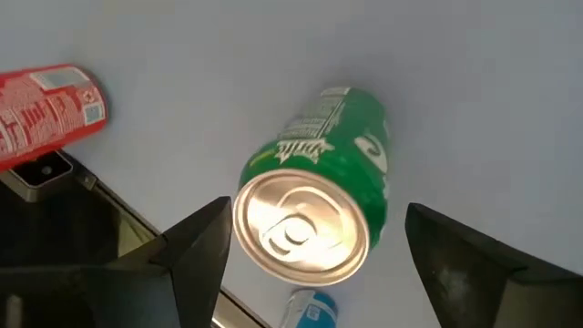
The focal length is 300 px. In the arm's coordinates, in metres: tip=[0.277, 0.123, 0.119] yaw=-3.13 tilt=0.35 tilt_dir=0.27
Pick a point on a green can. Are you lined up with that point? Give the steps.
Green can: at (314, 205)
Where the gripper would land: (323, 215)
Error right in the picture ≈ 0.001 m
Error up in the picture ≈ 0.014 m
Picture right, in the arm's axes = (cos(yaw), sin(yaw)) = (cos(-3.13), sin(-3.13)) = (-1.000, -0.012)
Picture up, in the arm's axes = (-sin(yaw), cos(yaw)) = (0.012, -1.000)
Move = error right * picture right + error up * picture up = 0.001 * (-1.000, -0.012) + 0.014 * (0.012, -1.000) = (-0.001, -0.014) m
Target = tip + move = (0.277, 0.123) + (-0.001, -0.014) = (0.276, 0.109) m
Distance to move = sqrt((-0.001)^2 + (-0.014)^2) = 0.014 m
Lined up (within 0.02 m)? 0.014 < 0.02, so yes
